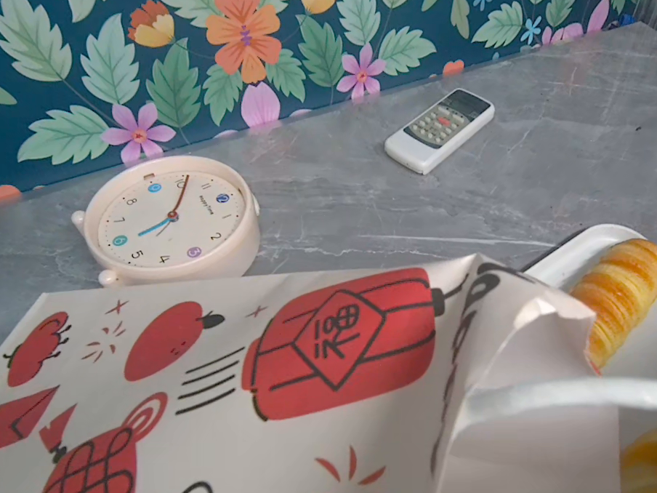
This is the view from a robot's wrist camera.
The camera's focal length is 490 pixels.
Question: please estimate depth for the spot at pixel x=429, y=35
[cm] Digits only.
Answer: 60.3

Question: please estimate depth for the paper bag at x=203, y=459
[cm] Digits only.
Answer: 15.8

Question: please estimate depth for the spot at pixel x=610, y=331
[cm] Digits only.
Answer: 31.0

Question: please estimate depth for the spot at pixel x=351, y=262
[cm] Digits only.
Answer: 41.6

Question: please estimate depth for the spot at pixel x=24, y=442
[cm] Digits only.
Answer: 22.8

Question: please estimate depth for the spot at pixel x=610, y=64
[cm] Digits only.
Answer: 60.9

